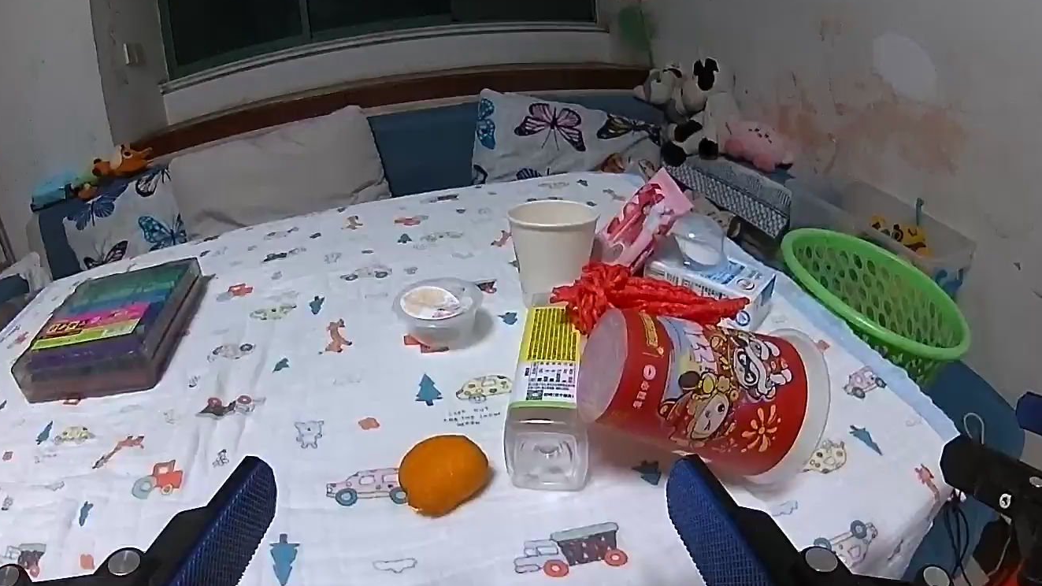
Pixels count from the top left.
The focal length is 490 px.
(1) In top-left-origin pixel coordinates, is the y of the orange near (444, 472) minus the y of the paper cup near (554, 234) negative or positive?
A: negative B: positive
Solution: B: positive
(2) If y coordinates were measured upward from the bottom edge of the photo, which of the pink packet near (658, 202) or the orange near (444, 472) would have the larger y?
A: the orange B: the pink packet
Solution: B: the pink packet
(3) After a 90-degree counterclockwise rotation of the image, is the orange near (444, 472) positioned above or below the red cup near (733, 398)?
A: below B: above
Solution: A: below
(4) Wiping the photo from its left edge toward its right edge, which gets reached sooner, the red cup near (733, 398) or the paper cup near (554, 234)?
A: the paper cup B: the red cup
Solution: A: the paper cup
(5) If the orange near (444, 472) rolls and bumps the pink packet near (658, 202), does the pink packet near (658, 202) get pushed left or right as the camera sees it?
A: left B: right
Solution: B: right
